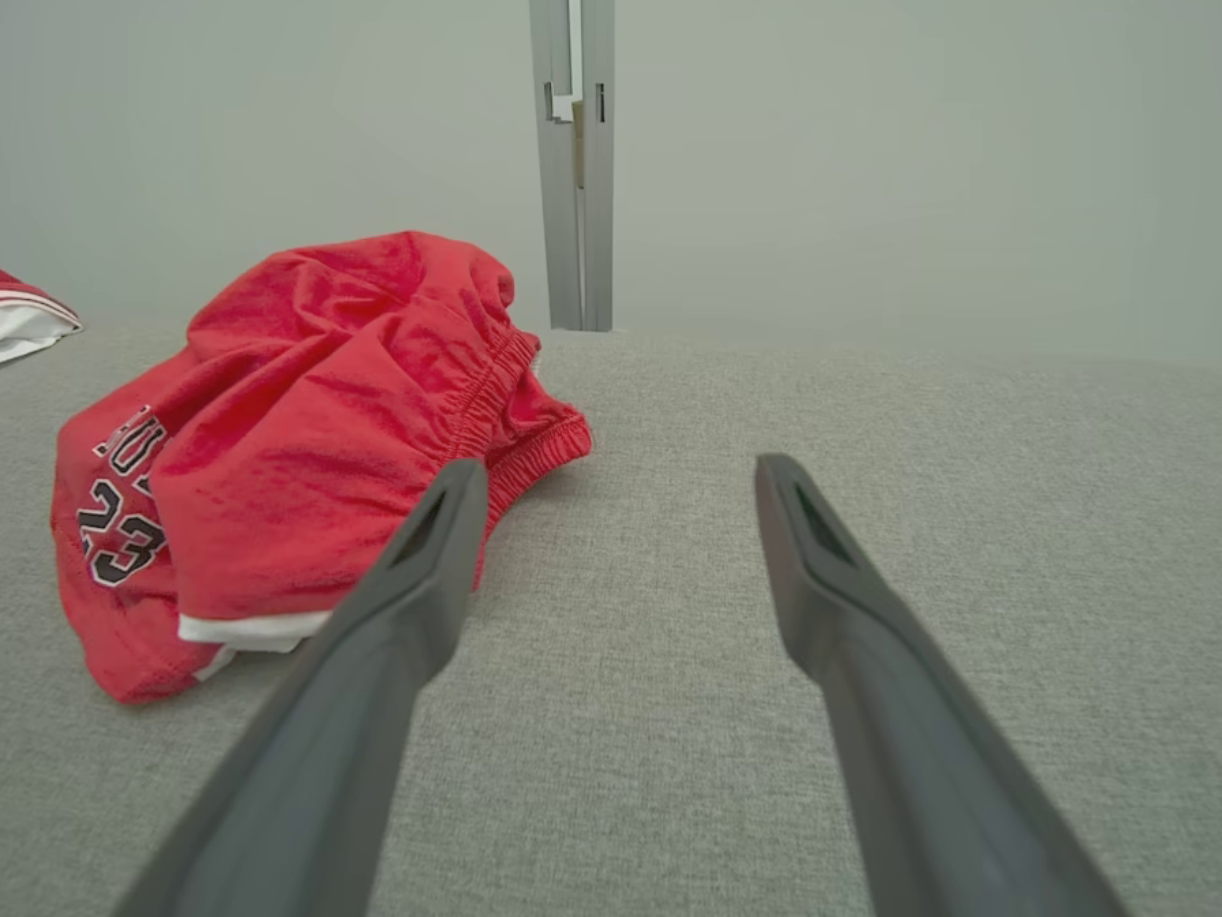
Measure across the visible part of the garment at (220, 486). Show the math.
Physical span: about 19.4 cm
Endpoints: (58, 581), (509, 320)
Span in the image = sqrt((509 - 58)^2 + (581 - 320)^2) = 521 px
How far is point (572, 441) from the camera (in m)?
0.28
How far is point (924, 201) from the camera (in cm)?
66.7
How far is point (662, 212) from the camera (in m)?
0.72
